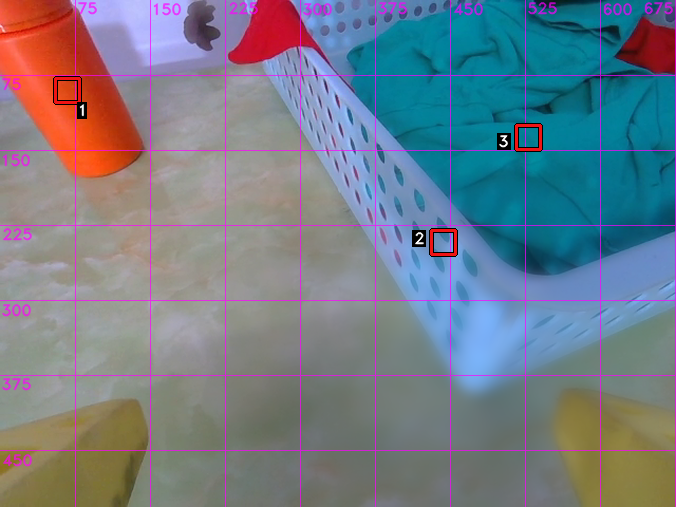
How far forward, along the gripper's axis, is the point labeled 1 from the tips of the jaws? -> 175 mm
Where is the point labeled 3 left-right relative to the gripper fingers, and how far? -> right: 85 mm
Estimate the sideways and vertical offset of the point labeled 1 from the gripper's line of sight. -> left: 154 mm, up: 60 mm
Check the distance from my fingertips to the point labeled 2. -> 60 mm
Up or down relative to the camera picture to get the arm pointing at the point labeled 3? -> up
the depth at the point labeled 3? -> 190 mm
